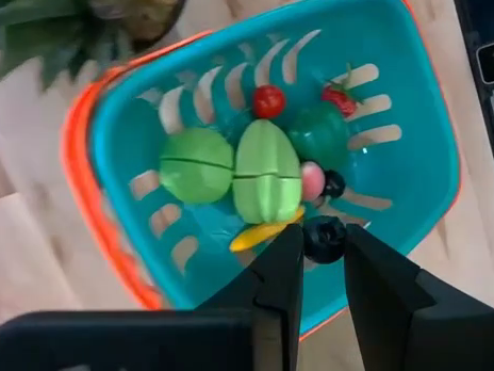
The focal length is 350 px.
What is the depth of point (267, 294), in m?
0.063
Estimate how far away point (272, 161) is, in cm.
23.9
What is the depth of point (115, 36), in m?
0.155
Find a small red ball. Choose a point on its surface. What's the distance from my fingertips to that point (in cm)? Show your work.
Where the fingertips would meet: pixel (329, 242), depth ≈ 11.0 cm
Small red ball: pixel (267, 97), depth ≈ 25.9 cm
Ahead = object depth - fingertip depth = 25.9 - 11.0 = 14.9 cm
Right of the fingertips ≈ -3.2 cm
Down from the fingertips ≈ -8.2 cm
Total distance = sqrt(ahead^2 + right^2 + down^2) = sqrt(14.9^2 + (-3.2)^2 + (-8.2)^2) = 17.3 cm
